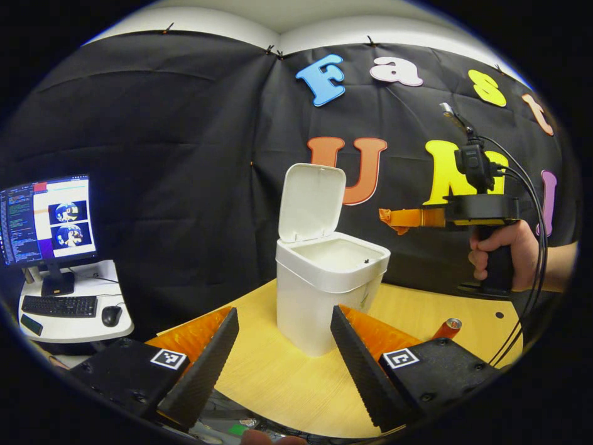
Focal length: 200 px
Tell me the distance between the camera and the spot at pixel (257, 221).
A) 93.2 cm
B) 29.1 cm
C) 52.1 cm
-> A
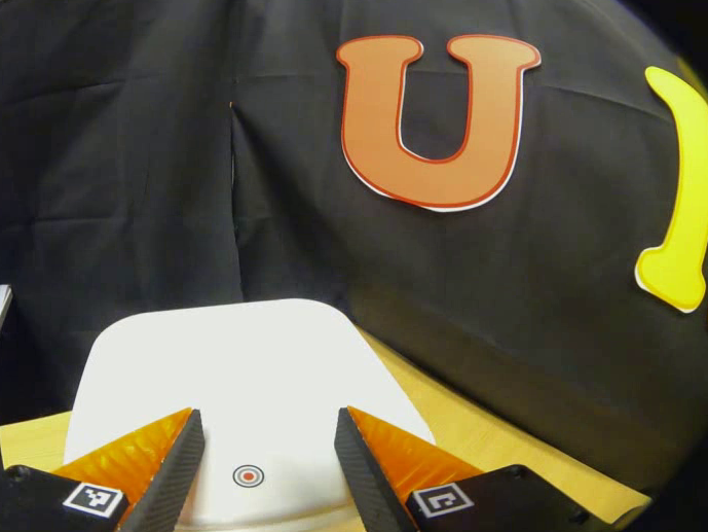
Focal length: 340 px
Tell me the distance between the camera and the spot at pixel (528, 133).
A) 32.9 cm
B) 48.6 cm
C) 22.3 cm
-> A
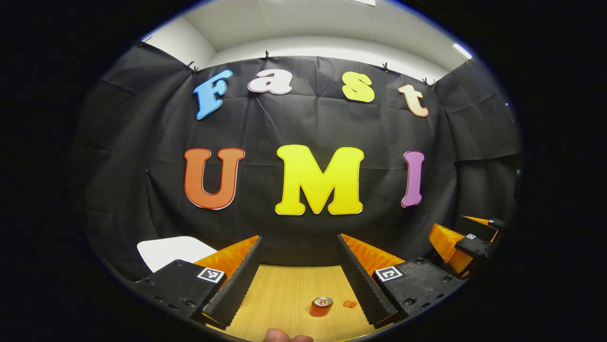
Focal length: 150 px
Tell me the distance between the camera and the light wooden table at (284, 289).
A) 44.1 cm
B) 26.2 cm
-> A
